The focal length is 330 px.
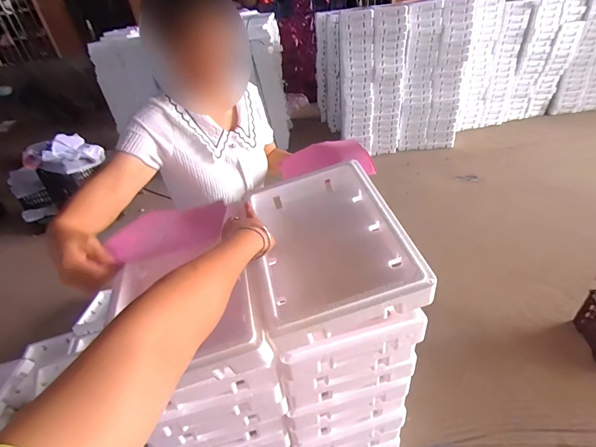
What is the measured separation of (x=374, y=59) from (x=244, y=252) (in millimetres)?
2589

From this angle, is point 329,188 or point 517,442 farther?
point 517,442

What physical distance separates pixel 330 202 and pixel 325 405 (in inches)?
16.16

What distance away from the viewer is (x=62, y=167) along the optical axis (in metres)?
1.986

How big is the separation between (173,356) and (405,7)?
2.838 metres

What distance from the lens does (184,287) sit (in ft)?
1.112

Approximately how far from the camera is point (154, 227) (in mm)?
718

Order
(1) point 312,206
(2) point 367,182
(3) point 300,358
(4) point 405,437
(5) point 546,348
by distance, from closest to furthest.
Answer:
(3) point 300,358 → (2) point 367,182 → (1) point 312,206 → (4) point 405,437 → (5) point 546,348

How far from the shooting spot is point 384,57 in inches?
101.87

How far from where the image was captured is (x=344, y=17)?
2419 mm

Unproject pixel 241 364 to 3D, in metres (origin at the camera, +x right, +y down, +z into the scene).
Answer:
(-0.082, 0.203, 0.474)

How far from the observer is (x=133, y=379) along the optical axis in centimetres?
26.2

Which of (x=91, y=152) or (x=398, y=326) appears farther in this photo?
(x=91, y=152)

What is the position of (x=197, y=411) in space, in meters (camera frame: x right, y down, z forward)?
(-0.165, 0.307, 0.540)

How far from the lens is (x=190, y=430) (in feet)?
1.917

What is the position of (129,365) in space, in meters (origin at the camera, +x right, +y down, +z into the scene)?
(-0.135, 0.114, 0.263)

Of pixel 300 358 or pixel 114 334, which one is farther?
pixel 300 358

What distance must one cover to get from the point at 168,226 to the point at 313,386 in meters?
0.458

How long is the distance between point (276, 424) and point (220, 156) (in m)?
0.624

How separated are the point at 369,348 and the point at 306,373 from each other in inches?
4.57

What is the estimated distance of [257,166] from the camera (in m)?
0.950

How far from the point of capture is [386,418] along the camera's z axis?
0.713 metres

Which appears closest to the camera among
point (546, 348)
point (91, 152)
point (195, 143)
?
point (195, 143)
